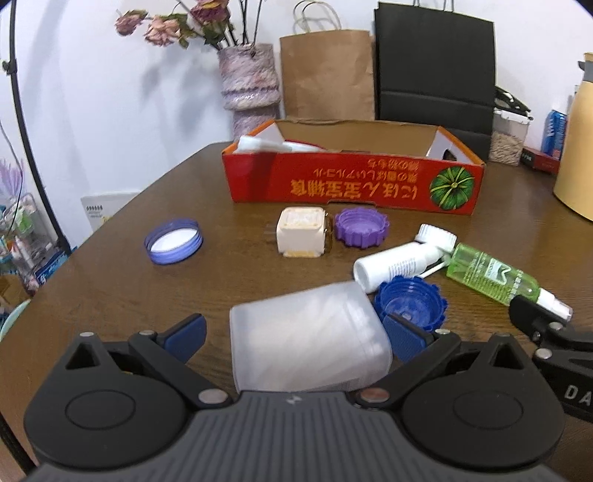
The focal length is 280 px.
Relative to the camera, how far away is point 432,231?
0.230m

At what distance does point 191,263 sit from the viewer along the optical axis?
0.268 metres

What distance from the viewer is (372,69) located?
1.576 ft

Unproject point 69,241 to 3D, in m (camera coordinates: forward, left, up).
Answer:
(1.169, 1.264, 0.035)

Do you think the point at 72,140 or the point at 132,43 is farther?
the point at 72,140

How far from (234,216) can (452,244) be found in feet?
0.820

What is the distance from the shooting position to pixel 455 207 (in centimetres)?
30.3

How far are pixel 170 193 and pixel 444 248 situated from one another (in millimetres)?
407

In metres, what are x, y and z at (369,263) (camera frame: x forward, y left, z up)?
(0.206, -0.056, -0.012)

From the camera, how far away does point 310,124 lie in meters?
0.497

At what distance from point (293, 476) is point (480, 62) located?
2.106ft

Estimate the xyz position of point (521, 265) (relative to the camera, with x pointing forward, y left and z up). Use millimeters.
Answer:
(223, -243, -19)

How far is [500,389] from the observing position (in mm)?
50

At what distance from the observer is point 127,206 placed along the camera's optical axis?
408mm

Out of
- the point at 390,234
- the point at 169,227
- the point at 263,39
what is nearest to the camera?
the point at 390,234

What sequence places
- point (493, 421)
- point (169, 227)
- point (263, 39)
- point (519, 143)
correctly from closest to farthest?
point (493, 421)
point (169, 227)
point (519, 143)
point (263, 39)

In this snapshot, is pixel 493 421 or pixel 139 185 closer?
pixel 493 421

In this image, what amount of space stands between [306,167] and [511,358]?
287 mm

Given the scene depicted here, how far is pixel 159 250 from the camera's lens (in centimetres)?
28.4

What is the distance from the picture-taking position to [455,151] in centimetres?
35.2

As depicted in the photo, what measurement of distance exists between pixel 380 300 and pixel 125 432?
172 mm

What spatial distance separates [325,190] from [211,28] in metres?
0.462
